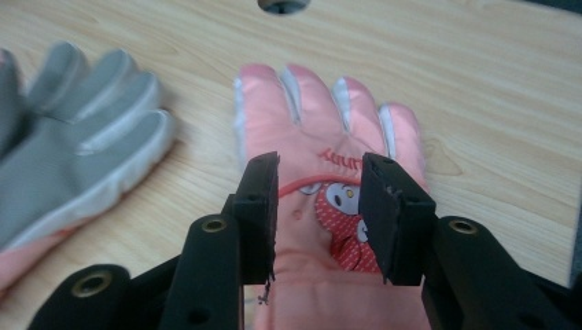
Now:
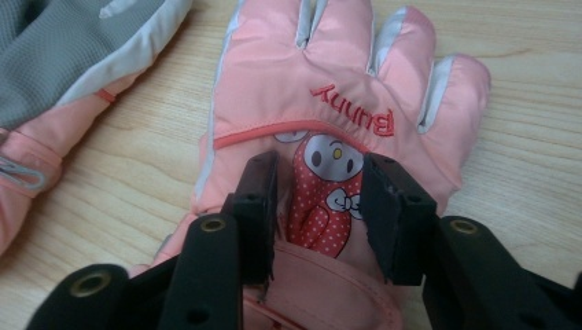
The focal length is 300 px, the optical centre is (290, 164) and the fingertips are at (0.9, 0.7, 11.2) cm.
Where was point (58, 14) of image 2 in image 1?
[37, 150]
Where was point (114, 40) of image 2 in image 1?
[83, 182]
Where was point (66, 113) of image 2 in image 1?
[17, 254]
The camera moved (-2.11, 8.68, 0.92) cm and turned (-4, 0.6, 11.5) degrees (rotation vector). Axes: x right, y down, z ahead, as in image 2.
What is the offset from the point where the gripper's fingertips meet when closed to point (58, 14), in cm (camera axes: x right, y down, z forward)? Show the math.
Same point in image 1: (37, 150)
Lens distortion: small
With the camera's turn undone = (37, 150) rotated by (4, -0.6, -11.5) degrees = (32, 180)
Disparity in y = 180 - 14 = 166 px
Pixels from centre = 180 - 164 = 16 px
Depth = (focal length * move down - pixels from centre * move ahead) / disparity = (300 * 8.68 - 16 * 0.92) / 166 = (2604 - 14.72) / 166 = 2589.28 / 166 = 15.6 cm
Right of the camera ~ -12.2 cm
Down from the camera ~ -7.9 cm
From the fingertips = (right, down, depth) - fingertips = (-12.2, -7.9, 15.6) - (0.9, 0.7, 11.2) = (-13.1, -8.6, 4.4) cm
Is that point where the fingertips would close? no
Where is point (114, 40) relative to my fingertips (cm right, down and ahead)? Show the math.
Same point in image 1: (83, 182)
Lens distortion: small
With the camera's turn undone = (83, 182) rotated by (4, -0.6, -11.5) degrees = (85, 202)
Disparity in y = 202 - 40 = 162 px
Pixels from centre = 202 - 164 = 38 px
Depth = (focal length * move down - pixels from centre * move ahead) / disparity = (300 * 8.68 - 38 * 0.92) / 162 = (2604 - 34.96) / 162 = 2569.04 / 162 = 15.9 cm
Right of the camera = (x - centre x) * depth / focal length = (114 - 290) * 15.9 / 300 = -9.3 cm
Down from the camera = (y - centre y) * depth / focal length = (40 - 164) * 15.9 / 300 = -6.6 cm
From the fingertips = (right, down, depth) - fingertips = (-9.3, -6.6, 15.9) - (0.9, 0.7, 11.2) = (-10.2, -7.3, 4.7) cm
Is that point where the fingertips would close? no
